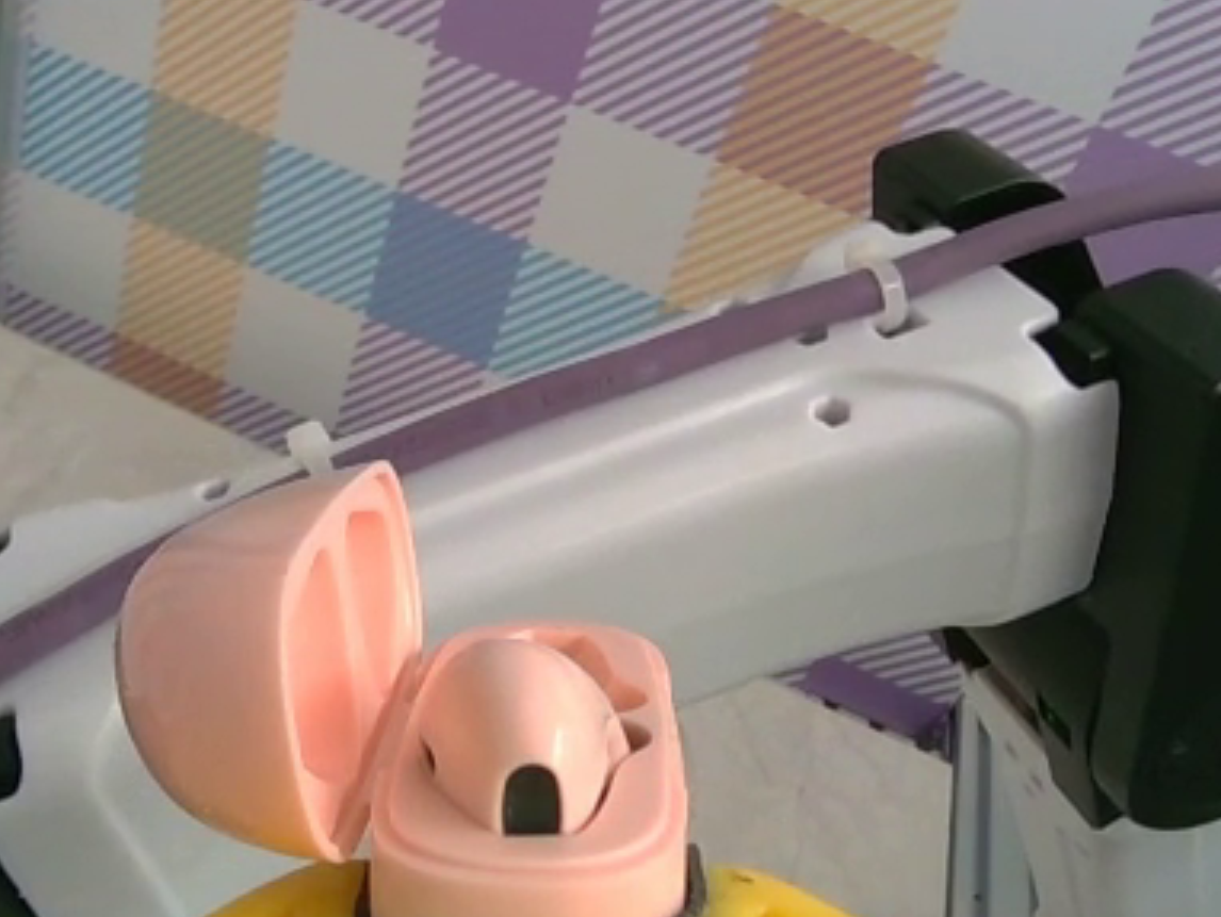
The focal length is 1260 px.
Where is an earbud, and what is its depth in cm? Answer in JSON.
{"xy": [525, 742], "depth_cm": 7.8}
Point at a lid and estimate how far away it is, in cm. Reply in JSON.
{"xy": [270, 631], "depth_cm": 8.8}
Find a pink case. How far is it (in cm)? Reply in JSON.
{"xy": [292, 714], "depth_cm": 8.8}
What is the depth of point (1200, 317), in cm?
18.5
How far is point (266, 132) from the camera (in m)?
0.784
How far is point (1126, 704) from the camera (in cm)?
22.4
